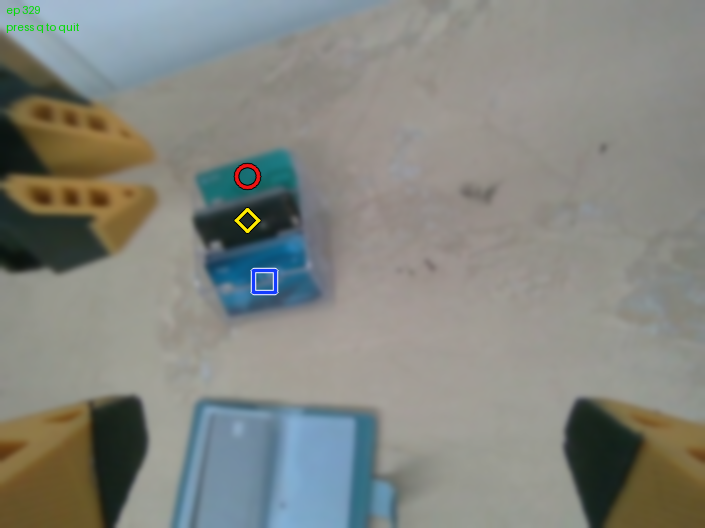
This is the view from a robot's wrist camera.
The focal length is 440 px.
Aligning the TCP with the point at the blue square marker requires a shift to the left.
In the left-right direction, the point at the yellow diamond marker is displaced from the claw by 8.9 cm left.
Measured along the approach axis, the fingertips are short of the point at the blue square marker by 24.5 cm.
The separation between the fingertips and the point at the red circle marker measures 30.6 cm.
